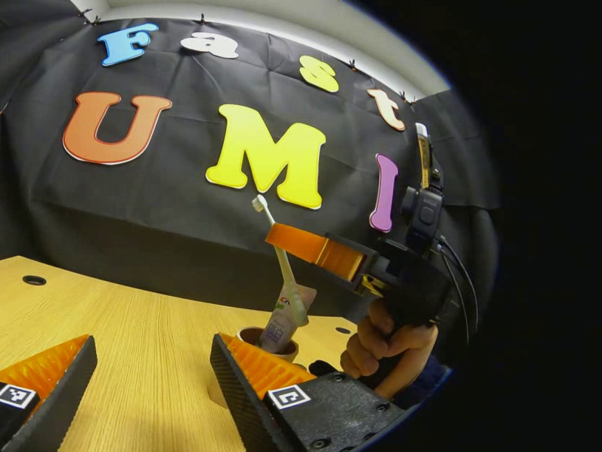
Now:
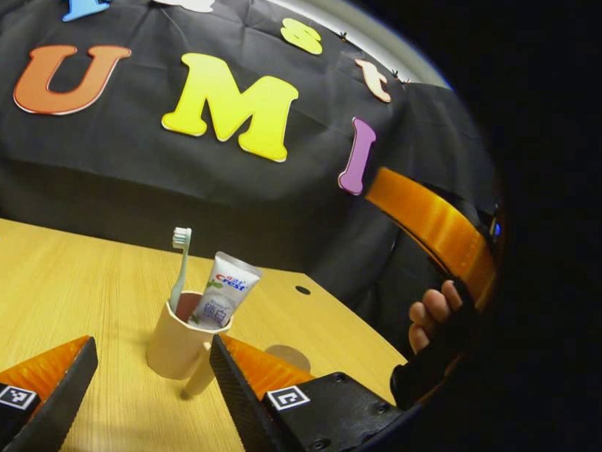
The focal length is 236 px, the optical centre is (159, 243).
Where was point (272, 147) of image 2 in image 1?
[307, 195]
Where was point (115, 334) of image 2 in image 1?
[176, 378]
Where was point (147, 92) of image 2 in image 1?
[190, 145]
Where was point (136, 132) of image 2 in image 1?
[182, 185]
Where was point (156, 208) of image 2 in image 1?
[203, 261]
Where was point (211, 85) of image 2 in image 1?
[248, 137]
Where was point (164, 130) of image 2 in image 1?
[209, 184]
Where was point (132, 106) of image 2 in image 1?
[177, 159]
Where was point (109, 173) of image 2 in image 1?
[158, 225]
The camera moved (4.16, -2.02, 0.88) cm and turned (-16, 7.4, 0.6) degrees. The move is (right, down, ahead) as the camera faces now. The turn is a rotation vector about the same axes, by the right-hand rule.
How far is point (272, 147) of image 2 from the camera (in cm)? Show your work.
Same point in image 1: (307, 195)
Lens distortion: too large to triangulate
Estimated depth ≈ 54.0 cm
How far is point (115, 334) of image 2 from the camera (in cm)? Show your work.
Same point in image 1: (176, 378)
Lens distortion: too large to triangulate
Estimated depth ≈ 26.8 cm
